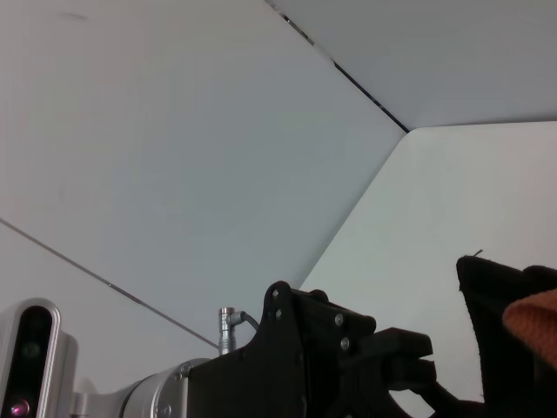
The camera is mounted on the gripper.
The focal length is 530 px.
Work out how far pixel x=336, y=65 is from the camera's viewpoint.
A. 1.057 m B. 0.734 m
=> B. 0.734 m
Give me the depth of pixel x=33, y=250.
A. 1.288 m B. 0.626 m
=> B. 0.626 m
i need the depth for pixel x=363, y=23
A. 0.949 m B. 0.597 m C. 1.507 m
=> B. 0.597 m
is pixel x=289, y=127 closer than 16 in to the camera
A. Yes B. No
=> B. No
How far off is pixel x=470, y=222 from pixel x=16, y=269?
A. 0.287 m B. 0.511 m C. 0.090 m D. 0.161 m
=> B. 0.511 m
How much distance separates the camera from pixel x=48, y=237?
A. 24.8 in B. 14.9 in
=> A. 24.8 in
